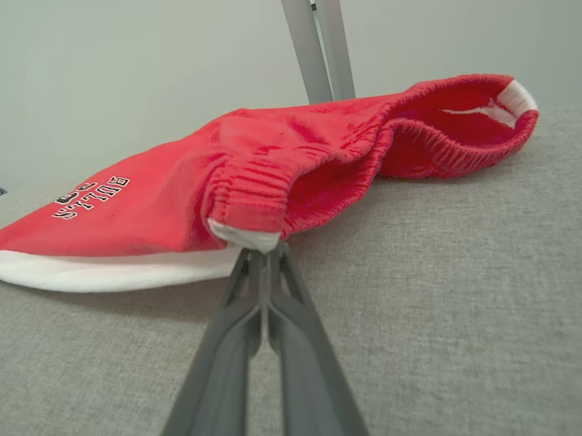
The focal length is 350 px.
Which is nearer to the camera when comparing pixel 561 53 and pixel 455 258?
pixel 455 258

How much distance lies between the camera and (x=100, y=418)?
12.9 cm

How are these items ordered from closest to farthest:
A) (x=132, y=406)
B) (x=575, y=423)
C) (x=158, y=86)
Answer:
(x=575, y=423), (x=132, y=406), (x=158, y=86)

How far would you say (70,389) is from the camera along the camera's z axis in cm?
14.3

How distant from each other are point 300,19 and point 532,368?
51.6 centimetres

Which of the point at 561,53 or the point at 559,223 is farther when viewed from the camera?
the point at 561,53

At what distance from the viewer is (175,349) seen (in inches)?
5.71

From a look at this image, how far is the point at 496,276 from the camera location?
136 millimetres

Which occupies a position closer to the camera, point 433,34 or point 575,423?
point 575,423

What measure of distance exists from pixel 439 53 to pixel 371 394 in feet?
1.608

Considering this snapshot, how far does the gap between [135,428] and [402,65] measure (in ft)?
1.723

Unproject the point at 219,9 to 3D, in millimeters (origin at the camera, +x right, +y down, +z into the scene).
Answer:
(-108, -314, 515)

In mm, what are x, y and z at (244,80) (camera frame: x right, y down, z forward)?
(-78, -231, 583)

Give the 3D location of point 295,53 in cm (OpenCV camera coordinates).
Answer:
(0.7, -25.0, 53.7)

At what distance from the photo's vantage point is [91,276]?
0.172 metres

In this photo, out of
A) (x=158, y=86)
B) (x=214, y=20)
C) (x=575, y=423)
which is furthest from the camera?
(x=158, y=86)

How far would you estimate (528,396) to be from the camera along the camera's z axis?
0.338 ft

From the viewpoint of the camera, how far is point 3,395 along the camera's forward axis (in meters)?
0.150

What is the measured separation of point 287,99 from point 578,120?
0.439 meters

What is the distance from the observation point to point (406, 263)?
0.496 feet

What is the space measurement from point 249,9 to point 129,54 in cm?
24.3

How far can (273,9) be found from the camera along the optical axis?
501 mm

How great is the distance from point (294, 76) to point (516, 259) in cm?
49.2
